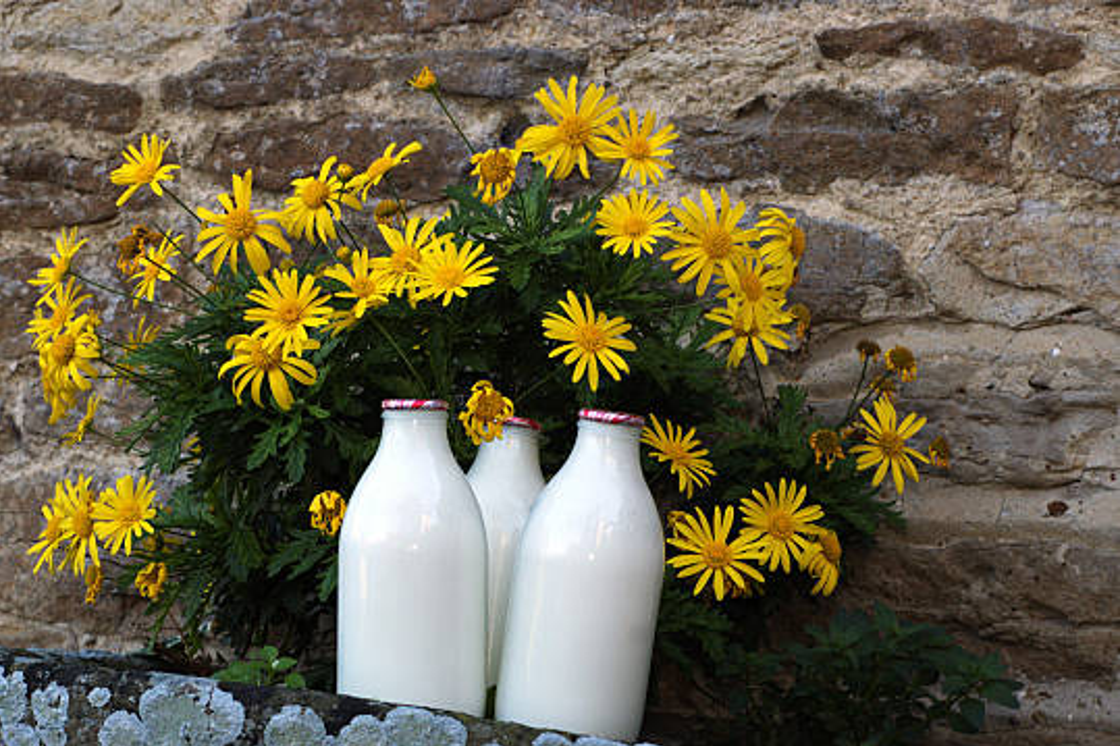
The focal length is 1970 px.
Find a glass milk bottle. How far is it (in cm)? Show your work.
Location: (584, 593)
Opposite edges: (568, 730), (614, 414)
Size in pixels = √((614 − 568)² + (730 − 414)²) = 319 px
True size ≈ 16.7 cm
Distance = focal length × true size / size in pixels = 1970 × 16.7 / 319 = 103.1 cm
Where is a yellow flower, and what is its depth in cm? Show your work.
Location: (570, 127)
Opposite edges: (543, 165), (601, 86)
Size in pixels = √((601 − 543)² + (165 − 86)²) = 98 px
True size ≈ 5.5 cm
Distance = focal length × true size / size in pixels = 1970 × 5.5 / 98 = 110.6 cm
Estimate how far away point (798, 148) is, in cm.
126.0
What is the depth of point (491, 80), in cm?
131.9
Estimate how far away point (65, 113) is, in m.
1.423
